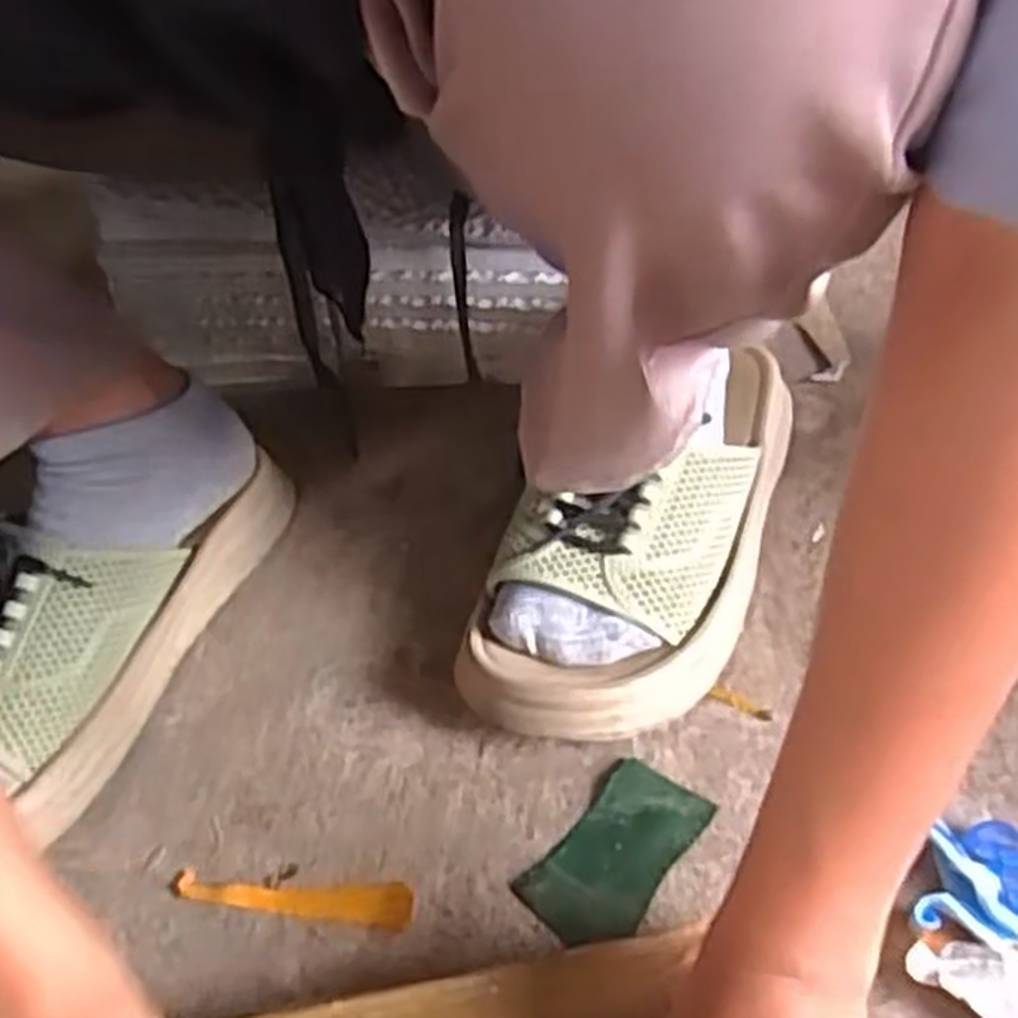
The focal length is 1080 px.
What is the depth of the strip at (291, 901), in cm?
41.7
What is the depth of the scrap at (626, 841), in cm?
41.5
